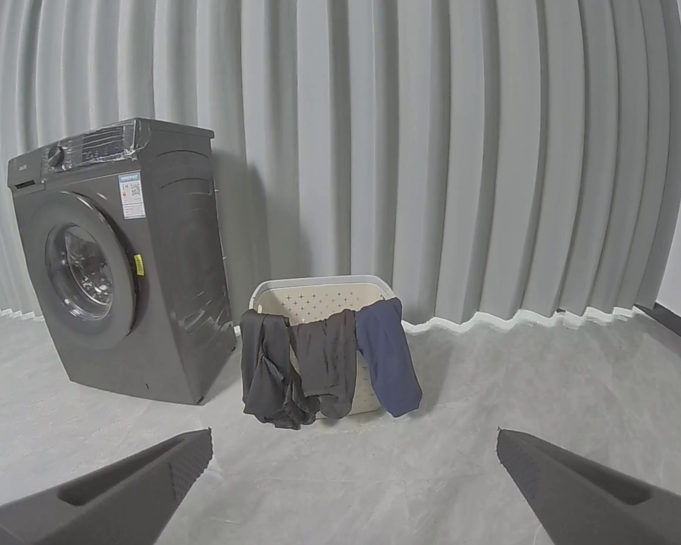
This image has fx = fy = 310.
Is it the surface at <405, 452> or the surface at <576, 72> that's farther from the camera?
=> surface at <576, 72>
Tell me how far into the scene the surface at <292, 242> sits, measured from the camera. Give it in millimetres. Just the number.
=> 1275
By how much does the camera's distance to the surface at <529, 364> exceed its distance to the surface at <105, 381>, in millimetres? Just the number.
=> 155
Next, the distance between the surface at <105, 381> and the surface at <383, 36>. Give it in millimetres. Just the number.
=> 1598
